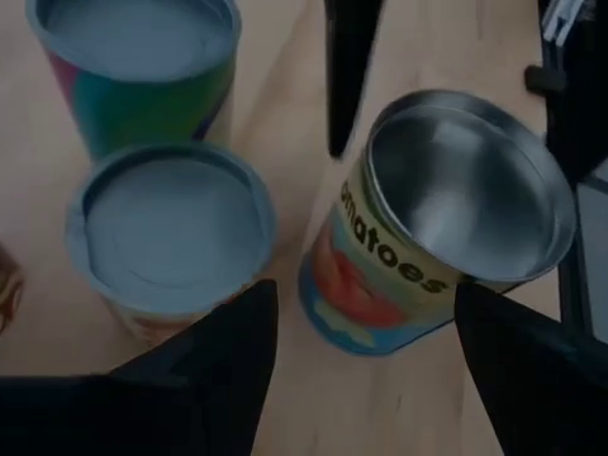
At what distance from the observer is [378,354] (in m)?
0.18

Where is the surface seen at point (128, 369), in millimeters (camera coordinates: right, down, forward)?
(-26, 21, 63)

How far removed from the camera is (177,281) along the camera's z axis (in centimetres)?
12.8

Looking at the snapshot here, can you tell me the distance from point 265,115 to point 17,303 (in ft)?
0.49

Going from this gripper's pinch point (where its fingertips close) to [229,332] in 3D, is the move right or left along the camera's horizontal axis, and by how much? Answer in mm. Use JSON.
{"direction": "left", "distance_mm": 32}

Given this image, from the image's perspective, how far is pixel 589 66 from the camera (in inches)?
5.03

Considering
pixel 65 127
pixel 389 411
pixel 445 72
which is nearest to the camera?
pixel 389 411

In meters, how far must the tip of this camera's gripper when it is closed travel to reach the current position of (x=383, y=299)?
0.03

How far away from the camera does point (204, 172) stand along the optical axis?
15.1 cm

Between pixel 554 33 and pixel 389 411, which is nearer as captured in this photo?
pixel 389 411

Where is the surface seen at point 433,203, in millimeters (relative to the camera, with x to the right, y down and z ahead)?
(40, -8, 124)

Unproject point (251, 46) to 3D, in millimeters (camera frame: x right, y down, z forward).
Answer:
(-33, -116, 265)

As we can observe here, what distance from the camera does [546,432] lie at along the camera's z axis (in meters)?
0.07

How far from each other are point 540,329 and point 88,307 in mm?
167

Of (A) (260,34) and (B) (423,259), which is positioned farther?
(A) (260,34)

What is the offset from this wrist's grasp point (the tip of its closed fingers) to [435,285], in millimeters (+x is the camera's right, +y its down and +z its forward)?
(20, -3, 11)

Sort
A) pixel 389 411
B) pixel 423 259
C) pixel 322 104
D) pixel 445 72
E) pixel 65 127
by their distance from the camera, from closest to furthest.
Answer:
1. pixel 423 259
2. pixel 389 411
3. pixel 65 127
4. pixel 322 104
5. pixel 445 72

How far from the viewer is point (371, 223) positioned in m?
0.12

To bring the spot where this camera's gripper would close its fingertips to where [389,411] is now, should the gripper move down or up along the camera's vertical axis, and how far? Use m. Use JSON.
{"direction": "down", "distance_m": 0.061}

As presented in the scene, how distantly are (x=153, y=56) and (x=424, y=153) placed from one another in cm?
9.3

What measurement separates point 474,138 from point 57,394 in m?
0.13

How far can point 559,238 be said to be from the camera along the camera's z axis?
0.396ft

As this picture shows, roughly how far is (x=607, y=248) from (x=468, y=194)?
183.2 centimetres

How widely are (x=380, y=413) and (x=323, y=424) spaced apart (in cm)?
2.6

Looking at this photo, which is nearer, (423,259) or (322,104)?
(423,259)

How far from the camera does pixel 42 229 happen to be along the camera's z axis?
18.4cm

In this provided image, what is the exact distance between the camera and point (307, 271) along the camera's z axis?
0.599 ft
